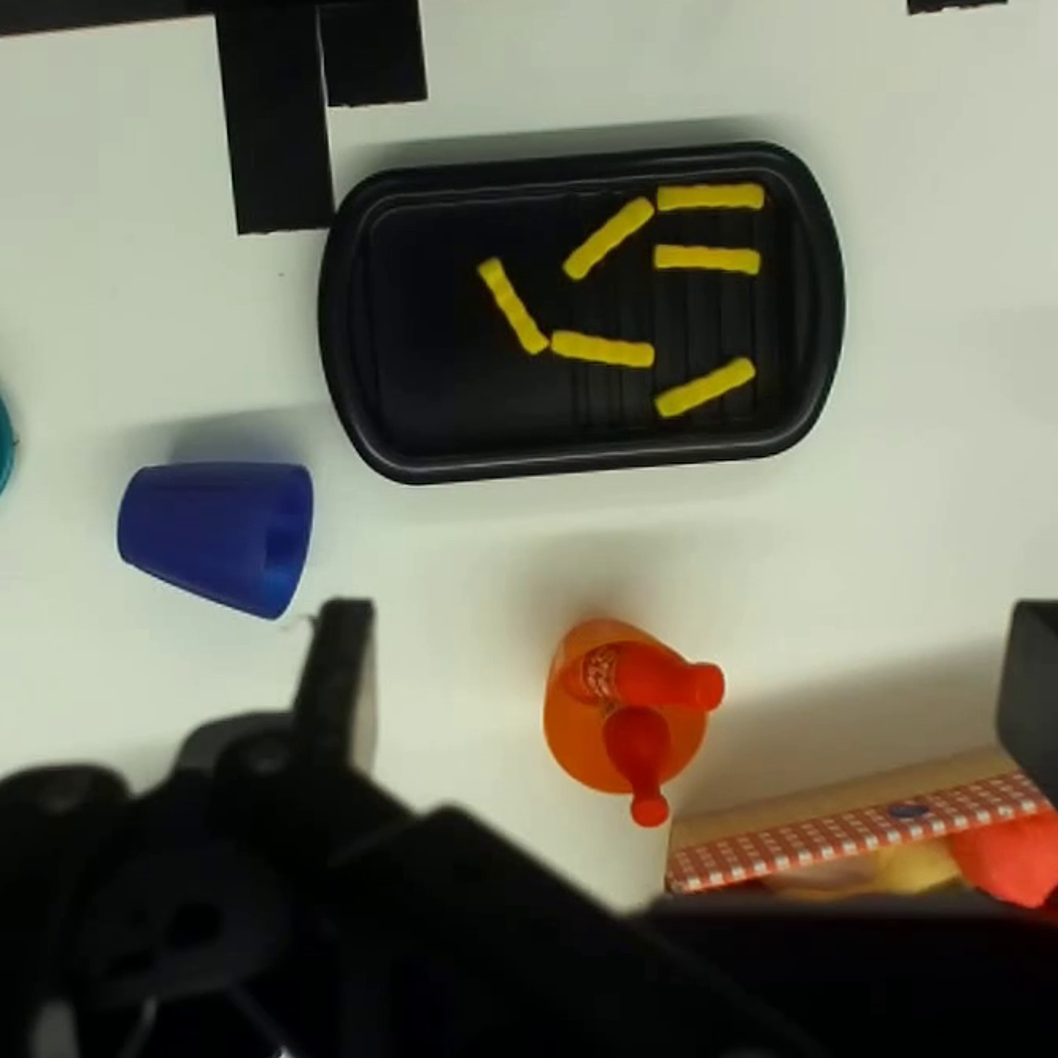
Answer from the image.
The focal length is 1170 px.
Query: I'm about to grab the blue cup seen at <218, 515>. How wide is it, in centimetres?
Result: roughly 6.5 cm
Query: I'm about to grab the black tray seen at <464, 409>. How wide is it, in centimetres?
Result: roughly 15.2 cm
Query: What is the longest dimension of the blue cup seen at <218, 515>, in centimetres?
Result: roughly 9.4 cm
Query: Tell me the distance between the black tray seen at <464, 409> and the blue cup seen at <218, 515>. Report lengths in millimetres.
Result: roughly 137 mm
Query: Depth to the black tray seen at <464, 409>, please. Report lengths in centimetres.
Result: roughly 59.7 cm
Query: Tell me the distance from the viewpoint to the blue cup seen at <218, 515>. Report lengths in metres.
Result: roughly 0.549 m
